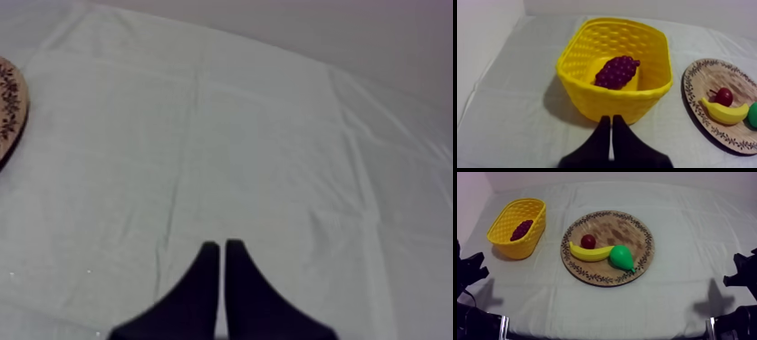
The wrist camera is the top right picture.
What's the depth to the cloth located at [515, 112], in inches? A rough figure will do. 13 in.
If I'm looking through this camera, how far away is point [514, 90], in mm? I'd say 373 mm.
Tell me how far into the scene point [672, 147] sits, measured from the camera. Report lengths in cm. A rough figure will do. 30 cm from the camera.
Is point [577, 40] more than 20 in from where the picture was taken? no
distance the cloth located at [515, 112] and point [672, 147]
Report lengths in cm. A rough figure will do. Around 33 cm, point to point.
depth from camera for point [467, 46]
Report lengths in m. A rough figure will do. Close to 0.32 m.
